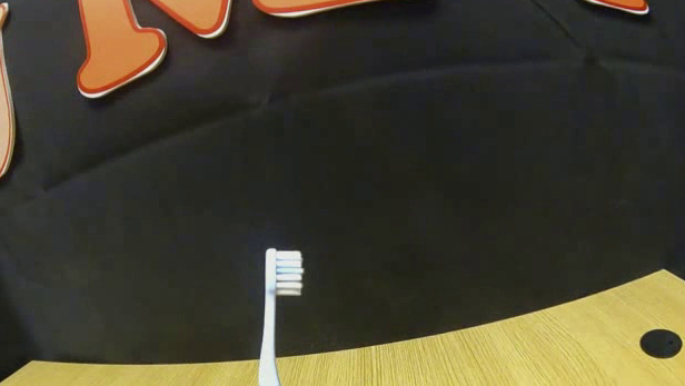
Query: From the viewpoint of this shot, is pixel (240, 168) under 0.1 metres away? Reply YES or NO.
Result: NO
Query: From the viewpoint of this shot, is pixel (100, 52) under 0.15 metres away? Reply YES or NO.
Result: NO
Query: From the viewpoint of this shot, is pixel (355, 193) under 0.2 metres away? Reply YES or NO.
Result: NO
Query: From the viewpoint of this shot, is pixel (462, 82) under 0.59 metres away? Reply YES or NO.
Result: YES
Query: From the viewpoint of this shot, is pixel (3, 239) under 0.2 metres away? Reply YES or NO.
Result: NO
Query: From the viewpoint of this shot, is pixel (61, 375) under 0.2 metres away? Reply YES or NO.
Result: NO
